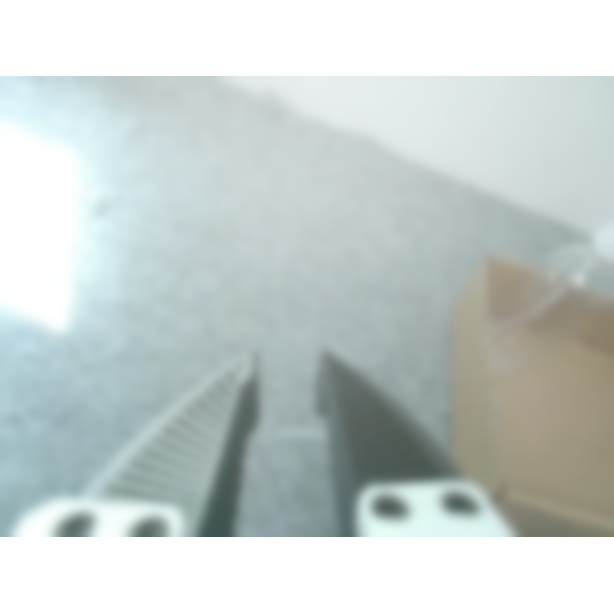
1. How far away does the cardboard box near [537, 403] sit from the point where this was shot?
approx. 0.309m
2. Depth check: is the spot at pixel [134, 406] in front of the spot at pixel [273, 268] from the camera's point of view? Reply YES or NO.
YES
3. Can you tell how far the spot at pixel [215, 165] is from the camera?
approx. 0.378m
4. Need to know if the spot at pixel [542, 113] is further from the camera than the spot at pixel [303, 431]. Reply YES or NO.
YES
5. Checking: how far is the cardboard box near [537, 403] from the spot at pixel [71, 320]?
approx. 0.316m
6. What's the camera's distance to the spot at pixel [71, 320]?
approx. 0.266m
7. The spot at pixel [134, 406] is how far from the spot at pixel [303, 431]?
approx. 0.097m
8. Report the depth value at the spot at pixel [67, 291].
approx. 0.274m
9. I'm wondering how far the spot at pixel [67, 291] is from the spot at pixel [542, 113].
approx. 0.449m
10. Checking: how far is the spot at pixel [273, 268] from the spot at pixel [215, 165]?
approx. 0.123m
